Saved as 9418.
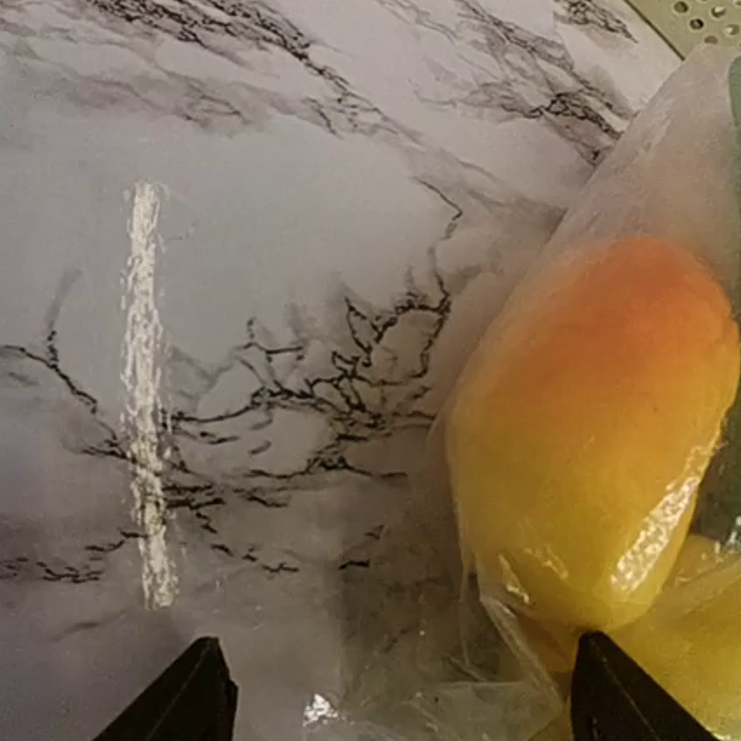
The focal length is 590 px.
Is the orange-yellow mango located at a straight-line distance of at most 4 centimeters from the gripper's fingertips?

no

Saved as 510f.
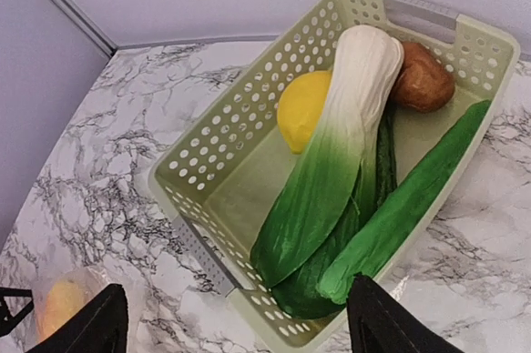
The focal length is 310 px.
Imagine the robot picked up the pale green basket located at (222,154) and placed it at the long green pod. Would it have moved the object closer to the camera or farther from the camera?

closer

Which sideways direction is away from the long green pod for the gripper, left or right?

left

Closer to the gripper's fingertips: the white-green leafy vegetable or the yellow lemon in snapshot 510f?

the white-green leafy vegetable

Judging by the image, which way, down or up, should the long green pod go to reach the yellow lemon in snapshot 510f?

up

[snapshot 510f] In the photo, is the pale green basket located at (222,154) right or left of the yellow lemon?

left

